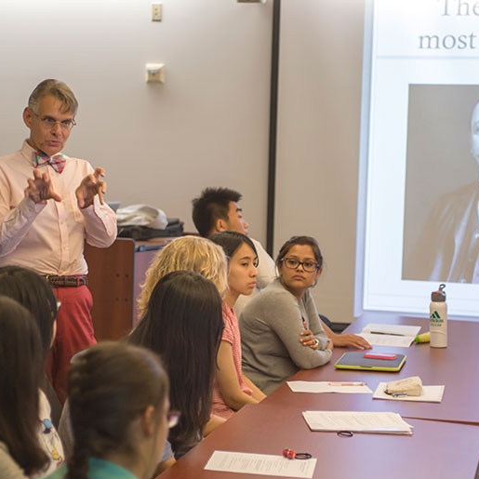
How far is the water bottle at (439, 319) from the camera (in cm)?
348.6
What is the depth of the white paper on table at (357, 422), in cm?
225.4
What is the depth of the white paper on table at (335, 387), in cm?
269.7
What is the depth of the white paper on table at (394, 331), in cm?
387.7
